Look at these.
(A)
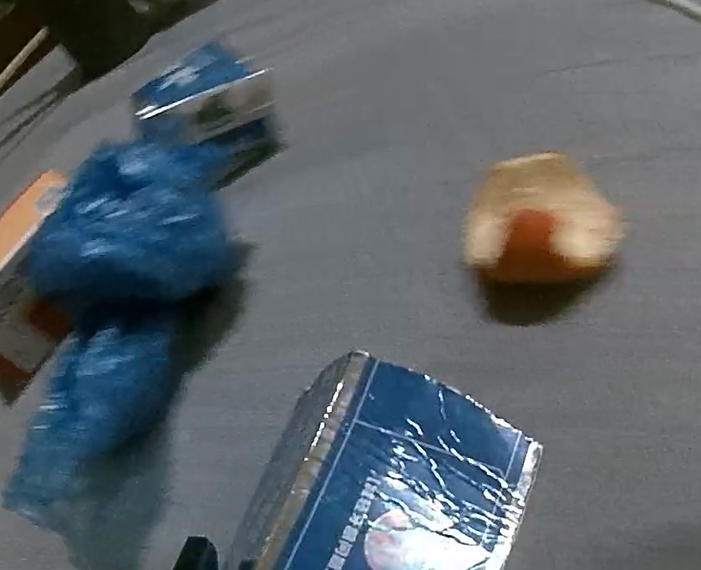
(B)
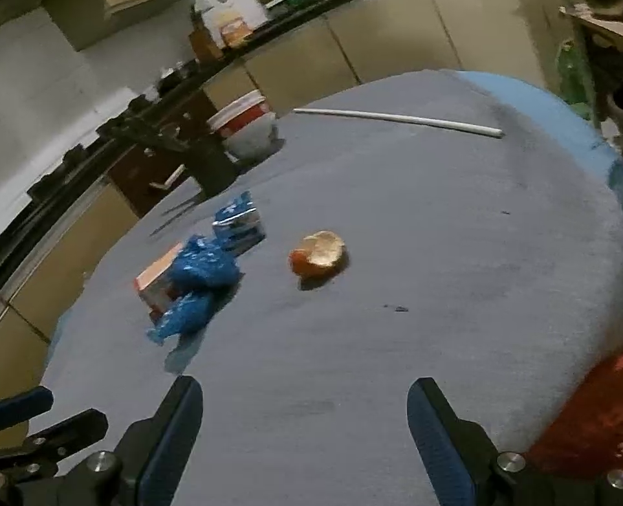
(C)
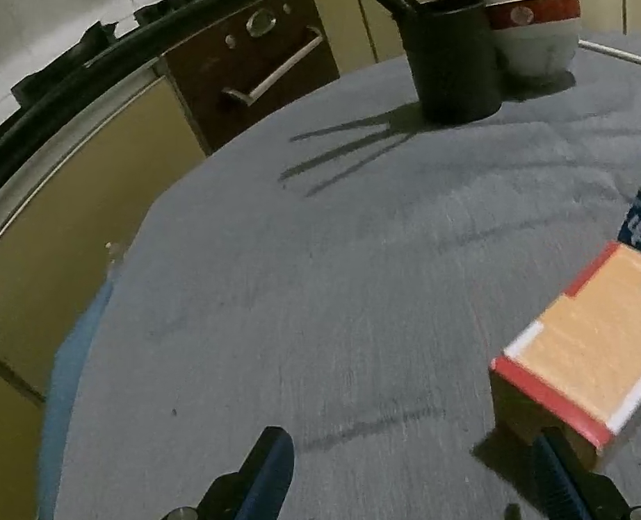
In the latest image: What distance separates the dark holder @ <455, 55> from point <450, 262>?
about 7.5 inches

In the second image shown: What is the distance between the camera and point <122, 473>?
about 2.8 inches

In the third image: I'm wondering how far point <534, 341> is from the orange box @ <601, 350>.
about 0.9 inches

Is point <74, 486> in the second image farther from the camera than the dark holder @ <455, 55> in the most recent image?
no

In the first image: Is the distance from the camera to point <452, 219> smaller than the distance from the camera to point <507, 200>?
no

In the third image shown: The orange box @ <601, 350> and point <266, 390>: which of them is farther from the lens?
point <266, 390>

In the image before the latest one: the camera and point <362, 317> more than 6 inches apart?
yes

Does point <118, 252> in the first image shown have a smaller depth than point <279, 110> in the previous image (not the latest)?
yes

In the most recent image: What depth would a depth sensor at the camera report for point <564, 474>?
about 3.0 inches

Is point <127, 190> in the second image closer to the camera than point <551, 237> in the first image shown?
no

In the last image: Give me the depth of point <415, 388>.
about 7.0 inches

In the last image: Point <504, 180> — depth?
about 10.3 inches

